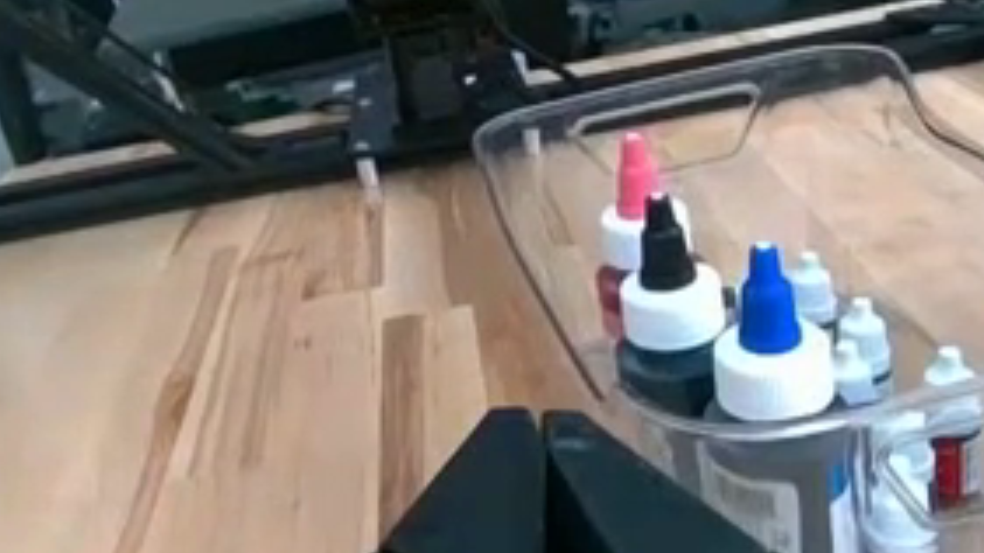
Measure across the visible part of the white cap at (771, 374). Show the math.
Actual span ≈ 2.6 cm
Edges: (715, 377), (830, 372)
Apparent span = sqrt((830 - 715)^2 + (377 - 372)^2) = 115 px
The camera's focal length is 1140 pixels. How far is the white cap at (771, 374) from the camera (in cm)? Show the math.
Depth = focal length * actual span / apparent span = 1140 * 2.6 / 115 = 25.8 cm
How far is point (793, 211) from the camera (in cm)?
57.8
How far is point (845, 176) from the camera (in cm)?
60.9
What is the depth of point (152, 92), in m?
0.779
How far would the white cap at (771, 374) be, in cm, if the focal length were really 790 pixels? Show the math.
Depth = focal length * actual span / apparent span = 790 * 2.6 / 115 = 17.9 cm
